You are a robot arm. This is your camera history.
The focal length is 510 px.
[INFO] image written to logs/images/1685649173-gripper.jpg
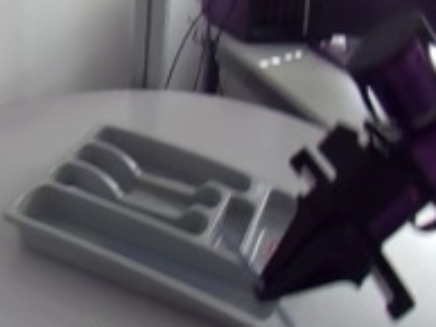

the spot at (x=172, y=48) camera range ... 158.9 cm.
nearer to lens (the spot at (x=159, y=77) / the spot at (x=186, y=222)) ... The spot at (x=186, y=222).
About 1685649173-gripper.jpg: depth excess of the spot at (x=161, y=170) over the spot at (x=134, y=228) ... 17.3 cm.
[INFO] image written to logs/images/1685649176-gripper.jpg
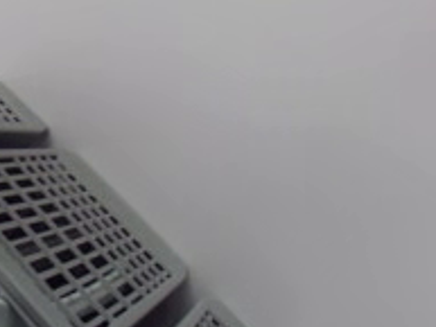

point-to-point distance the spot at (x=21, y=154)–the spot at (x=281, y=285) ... 13.0 cm.
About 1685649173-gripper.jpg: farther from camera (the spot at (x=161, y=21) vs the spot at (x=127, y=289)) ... The spot at (x=161, y=21).
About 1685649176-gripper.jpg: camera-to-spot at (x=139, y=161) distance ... 24.4 cm.
